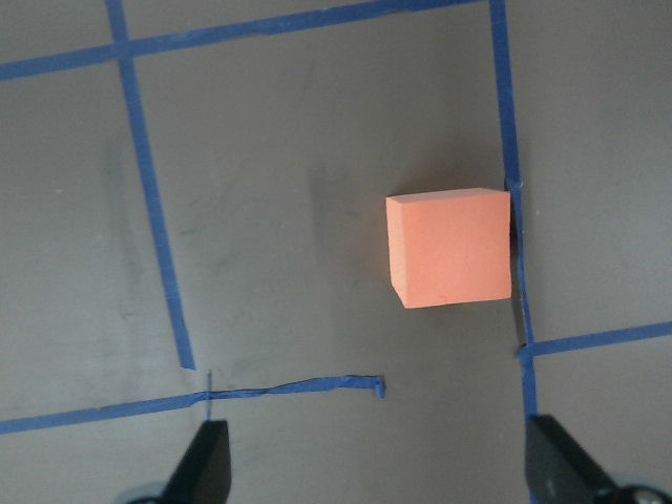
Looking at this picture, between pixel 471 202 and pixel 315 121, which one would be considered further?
pixel 315 121

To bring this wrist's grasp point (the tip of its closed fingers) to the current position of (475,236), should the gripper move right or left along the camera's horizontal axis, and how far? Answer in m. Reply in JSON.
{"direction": "right", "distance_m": 0.064}

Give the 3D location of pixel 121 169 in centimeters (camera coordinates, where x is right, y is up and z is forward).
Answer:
(-14.1, 5.5, 31.8)

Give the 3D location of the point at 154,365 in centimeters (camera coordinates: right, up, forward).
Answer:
(-12.8, -7.9, 34.3)

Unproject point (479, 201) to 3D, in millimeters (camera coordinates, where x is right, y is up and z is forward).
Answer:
(78, 29, 267)

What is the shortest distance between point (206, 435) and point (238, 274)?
204mm

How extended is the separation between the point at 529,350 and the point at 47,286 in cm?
33.7

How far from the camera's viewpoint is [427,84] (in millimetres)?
310

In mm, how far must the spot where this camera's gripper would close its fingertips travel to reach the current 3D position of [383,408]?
200

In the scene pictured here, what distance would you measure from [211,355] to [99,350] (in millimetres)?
78

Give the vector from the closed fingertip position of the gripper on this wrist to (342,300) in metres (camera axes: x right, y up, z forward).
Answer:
(-0.008, 0.025, 0.176)

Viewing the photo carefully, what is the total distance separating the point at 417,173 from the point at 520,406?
18.5 centimetres

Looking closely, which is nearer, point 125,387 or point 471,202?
point 471,202

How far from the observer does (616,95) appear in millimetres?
313

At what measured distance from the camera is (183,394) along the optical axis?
1.140 feet

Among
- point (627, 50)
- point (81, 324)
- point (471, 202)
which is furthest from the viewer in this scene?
point (81, 324)

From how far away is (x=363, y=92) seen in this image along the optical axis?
0.311m

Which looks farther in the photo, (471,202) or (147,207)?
(147,207)

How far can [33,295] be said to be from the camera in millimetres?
333

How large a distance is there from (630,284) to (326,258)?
0.211 metres

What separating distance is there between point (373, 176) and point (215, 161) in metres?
0.103

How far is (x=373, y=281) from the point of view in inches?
13.17

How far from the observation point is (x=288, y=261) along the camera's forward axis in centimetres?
33.1

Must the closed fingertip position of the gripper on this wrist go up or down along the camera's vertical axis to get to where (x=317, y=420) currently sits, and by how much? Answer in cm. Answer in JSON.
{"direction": "down", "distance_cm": 6.3}

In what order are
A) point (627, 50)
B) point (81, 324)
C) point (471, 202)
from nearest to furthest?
point (471, 202) → point (627, 50) → point (81, 324)

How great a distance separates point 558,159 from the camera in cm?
32.0

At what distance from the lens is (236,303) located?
336mm
